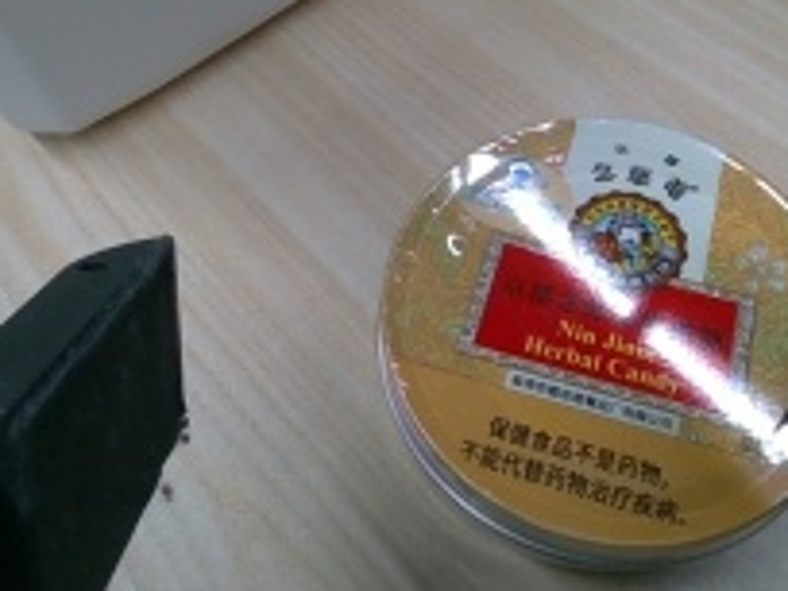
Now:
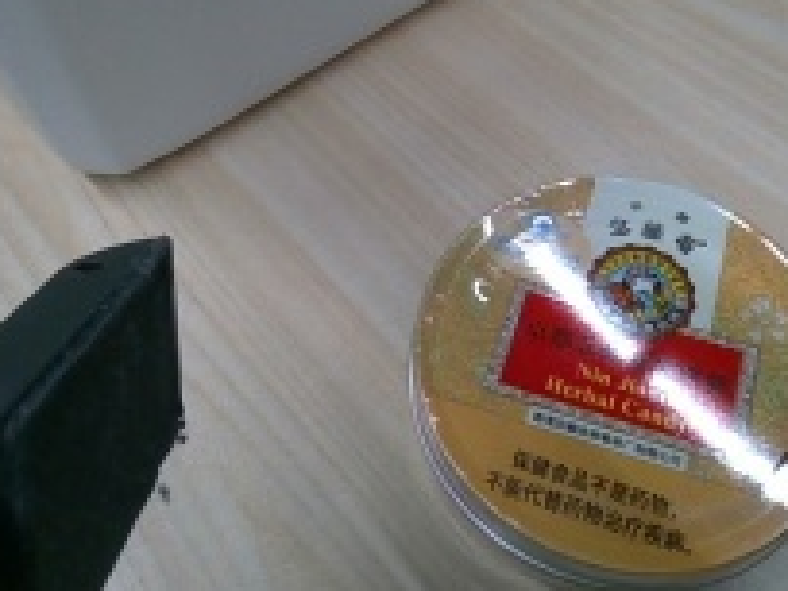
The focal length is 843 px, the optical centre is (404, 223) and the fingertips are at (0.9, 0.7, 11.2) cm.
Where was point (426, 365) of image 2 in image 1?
[395, 327]
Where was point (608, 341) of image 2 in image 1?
[592, 296]
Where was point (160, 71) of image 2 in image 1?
[102, 18]
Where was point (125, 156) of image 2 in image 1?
[73, 114]
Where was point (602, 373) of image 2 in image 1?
[586, 331]
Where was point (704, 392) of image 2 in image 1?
[698, 348]
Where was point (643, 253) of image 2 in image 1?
[629, 199]
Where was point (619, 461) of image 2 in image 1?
[606, 426]
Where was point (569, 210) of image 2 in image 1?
[549, 156]
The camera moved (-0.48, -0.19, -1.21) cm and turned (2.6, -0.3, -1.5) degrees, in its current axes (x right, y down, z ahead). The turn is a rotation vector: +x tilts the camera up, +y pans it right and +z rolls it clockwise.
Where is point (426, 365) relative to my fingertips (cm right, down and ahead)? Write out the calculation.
Match in image 1: (395, 327)
Lens distortion: small
Without the rotation = (395, 327) rotated by (-2.6, 0.3, 1.5) degrees = (396, 366)
Shift in x = 396 - 426 = -30 px
Pixels from centre = 396 - 404 = -8 px
Depth = (focal length * move right - pixels from centre * move ahead) / shift = (843 * (-0.48) - (-8) * (-1.21)) / (-30) = (-404.64 - 9.68) / (-30) = -414.32 / (-30) = 13.8 cm
Right of the camera = (x - centre x) * depth / focal length = (426 - 404) * 13.8 / 843 = 0.4 cm
Down from the camera = (y - centre y) * depth / focal length = (365 - 223) * 13.8 / 843 = 2.3 cm
Offset = (right, down, depth) - fingertips = (0.4, 2.3, 13.8) - (0.9, 0.7, 11.2) = (-0.5, 1.6, 2.6) cm
Between the fingers? no
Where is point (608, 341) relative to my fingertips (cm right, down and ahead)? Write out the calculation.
Match in image 1: (592, 296)
Lens distortion: small
Without the rotation = (592, 296) rotated by (-2.6, 0.3, 1.5) degrees = (595, 340)
Shift in x = 595 - 608 = -13 px
Pixels from centre = 595 - 404 = 191 px
Depth = (focal length * move right - pixels from centre * move ahead) / shift = (843 * (-0.48) - 191 * (-1.21)) / (-13) = (-404.64 - (-231.11)) / (-13) = -173.53 / (-13) = 13.3 cm
Right of the camera = (x - centre x) * depth / focal length = (608 - 404) * 13.3 / 843 = 3.2 cm
Down from the camera = (y - centre y) * depth / focal length = (341 - 223) * 13.3 / 843 = 1.9 cm
Offset = (right, down, depth) - fingertips = (3.2, 1.9, 13.3) - (0.9, 0.7, 11.2) = (2.3, 1.2, 2.1) cm
Between the fingers? no
